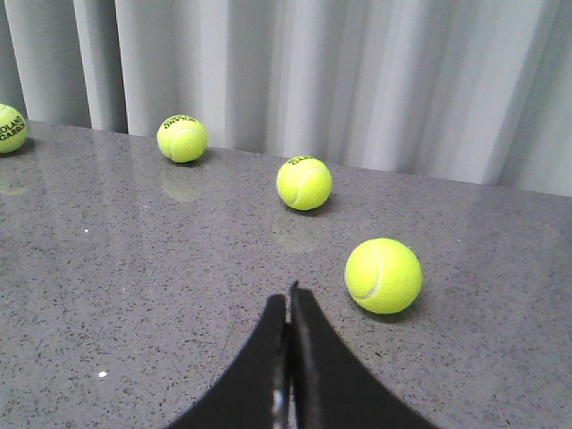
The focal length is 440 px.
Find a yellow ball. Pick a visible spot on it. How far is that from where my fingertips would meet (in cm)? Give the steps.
Where the fingertips would meet: pixel (294, 324), depth ≈ 11.7 cm
Yellow ball: pixel (384, 274), depth ≈ 37.0 cm
Ahead = object depth - fingertip depth = 37.0 - 11.7 = 25.3 cm
Right of the fingertips ≈ 8.2 cm
Down from the fingertips ≈ 2.7 cm
Total distance = √(ahead² + right² + down²) = √(25.3² + 8.2² + 2.7²) = 26.7 cm
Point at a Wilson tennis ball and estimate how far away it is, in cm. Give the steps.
Position in the image: (181, 136)
Edge pixels: (164, 121), (199, 155)
Apparent size = √((199 - 164)² + (155 - 121)²) = 49 px
Actual size ≈ 6.6 cm
Depth = focal length × actual size / apparent size = 440 × 6.6 / 49 = 59.3 cm
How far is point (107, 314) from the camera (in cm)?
37.9
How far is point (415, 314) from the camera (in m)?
0.405
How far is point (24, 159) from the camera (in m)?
0.611
